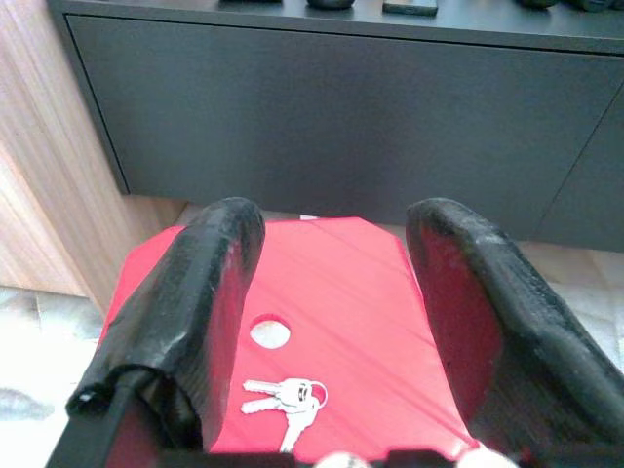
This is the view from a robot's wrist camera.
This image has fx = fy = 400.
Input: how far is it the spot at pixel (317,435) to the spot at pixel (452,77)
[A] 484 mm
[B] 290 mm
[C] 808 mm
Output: A
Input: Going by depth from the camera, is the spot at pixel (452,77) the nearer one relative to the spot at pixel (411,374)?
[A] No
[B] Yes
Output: A
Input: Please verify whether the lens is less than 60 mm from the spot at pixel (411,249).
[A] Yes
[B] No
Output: B
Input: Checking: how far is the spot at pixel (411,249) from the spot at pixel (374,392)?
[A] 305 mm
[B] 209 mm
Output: B
